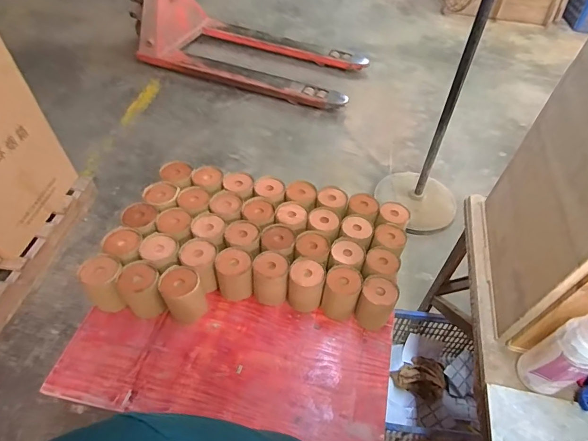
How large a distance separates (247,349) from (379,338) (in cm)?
30.6

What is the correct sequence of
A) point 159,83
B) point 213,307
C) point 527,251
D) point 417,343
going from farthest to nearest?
1. point 159,83
2. point 417,343
3. point 213,307
4. point 527,251

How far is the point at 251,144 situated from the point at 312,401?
1.548m

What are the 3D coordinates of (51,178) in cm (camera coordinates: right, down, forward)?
(-92.2, -15.1, 151.6)

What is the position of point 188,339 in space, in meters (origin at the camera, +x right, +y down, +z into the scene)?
(-0.236, 0.269, 0.829)

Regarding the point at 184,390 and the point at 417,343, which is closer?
the point at 184,390

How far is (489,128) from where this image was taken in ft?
7.317

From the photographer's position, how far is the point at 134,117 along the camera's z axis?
7.250 ft

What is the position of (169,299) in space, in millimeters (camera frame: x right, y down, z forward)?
(-264, 171, 801)

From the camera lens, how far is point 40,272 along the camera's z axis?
1418mm

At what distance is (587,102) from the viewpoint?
0.509 meters

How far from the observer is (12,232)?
136.4cm

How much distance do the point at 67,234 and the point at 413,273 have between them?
1.437 m

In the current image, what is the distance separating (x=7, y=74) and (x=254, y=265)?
111.3 cm

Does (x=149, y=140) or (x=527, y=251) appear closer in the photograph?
(x=527, y=251)

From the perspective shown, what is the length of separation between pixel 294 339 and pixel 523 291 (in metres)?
0.484

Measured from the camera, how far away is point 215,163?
1.939 metres

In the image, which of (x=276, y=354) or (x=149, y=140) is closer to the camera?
(x=276, y=354)

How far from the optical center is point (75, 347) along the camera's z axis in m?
0.808

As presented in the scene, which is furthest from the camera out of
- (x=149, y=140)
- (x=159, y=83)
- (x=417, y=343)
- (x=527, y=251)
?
(x=159, y=83)

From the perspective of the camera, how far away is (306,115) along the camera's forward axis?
7.349 feet

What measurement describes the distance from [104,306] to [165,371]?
0.215 meters

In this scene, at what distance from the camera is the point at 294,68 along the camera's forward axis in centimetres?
267.1
